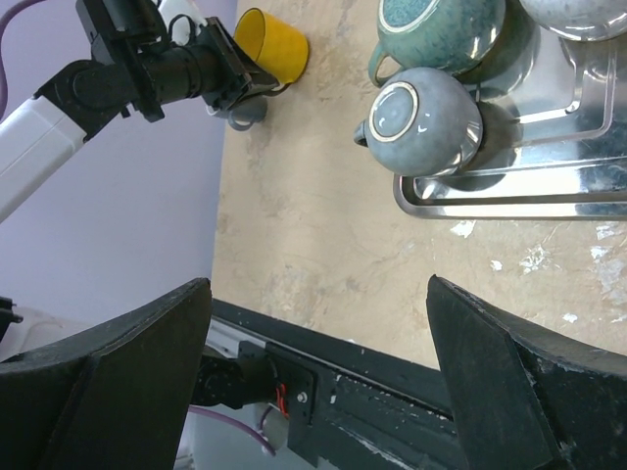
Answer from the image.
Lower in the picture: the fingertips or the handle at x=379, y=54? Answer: The fingertips.
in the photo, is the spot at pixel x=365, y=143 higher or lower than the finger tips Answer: Higher.
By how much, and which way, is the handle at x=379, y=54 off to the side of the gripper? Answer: Right: 5.9 cm.
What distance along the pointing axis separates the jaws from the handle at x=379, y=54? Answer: 30.4 cm.
